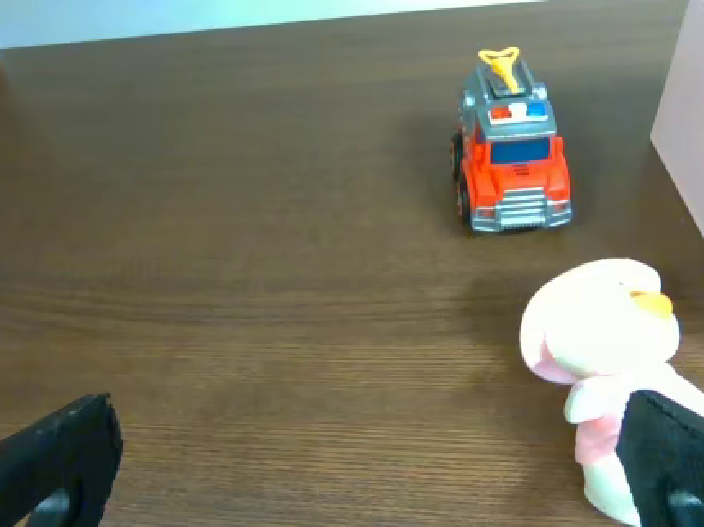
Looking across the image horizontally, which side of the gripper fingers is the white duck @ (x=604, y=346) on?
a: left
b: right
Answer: b
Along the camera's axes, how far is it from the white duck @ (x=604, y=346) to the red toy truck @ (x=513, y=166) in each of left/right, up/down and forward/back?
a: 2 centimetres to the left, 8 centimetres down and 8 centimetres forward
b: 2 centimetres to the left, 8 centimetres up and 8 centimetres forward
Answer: b
